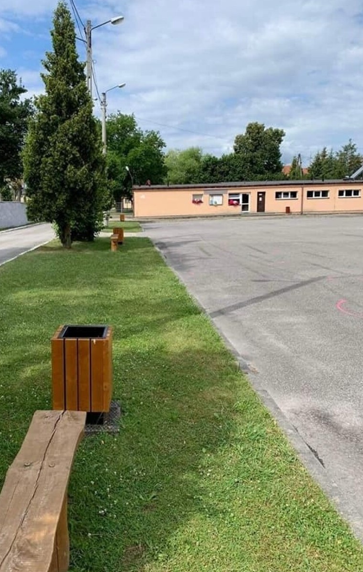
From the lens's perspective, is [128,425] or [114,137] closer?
[128,425]

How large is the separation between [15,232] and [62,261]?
17.0 meters

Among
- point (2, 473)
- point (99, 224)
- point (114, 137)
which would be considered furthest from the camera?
point (114, 137)

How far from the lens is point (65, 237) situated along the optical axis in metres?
17.6

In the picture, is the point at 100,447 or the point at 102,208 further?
the point at 102,208

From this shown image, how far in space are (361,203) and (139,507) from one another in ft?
174

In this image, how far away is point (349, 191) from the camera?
5119cm

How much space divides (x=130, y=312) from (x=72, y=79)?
458 inches

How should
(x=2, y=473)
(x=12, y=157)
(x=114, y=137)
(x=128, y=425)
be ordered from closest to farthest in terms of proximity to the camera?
1. (x=2, y=473)
2. (x=128, y=425)
3. (x=12, y=157)
4. (x=114, y=137)

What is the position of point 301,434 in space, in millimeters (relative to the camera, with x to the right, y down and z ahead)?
(917, 1133, 3696)

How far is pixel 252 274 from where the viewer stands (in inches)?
463

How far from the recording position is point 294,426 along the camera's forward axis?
12.5ft

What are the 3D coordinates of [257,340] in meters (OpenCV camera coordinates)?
(0.98, 0.71, 6.22)

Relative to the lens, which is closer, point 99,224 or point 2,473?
point 2,473

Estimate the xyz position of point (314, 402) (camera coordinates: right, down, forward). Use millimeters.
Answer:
(1181, 1030, 4292)

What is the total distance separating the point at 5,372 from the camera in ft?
15.7

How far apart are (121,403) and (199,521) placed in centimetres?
163

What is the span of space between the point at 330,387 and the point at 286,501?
2027mm

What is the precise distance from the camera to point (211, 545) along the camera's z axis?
2427 millimetres

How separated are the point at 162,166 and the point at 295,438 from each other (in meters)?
68.1

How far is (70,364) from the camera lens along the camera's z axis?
3644 millimetres

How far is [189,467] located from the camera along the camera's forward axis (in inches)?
124

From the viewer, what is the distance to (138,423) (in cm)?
375
